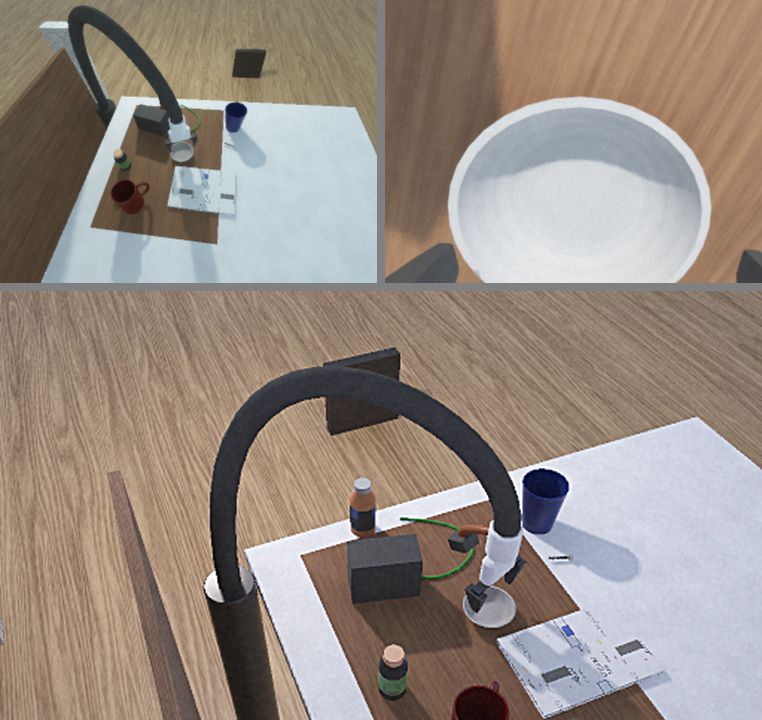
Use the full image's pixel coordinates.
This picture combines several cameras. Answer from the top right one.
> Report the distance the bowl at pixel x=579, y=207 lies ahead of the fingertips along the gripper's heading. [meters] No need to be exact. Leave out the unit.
0.04
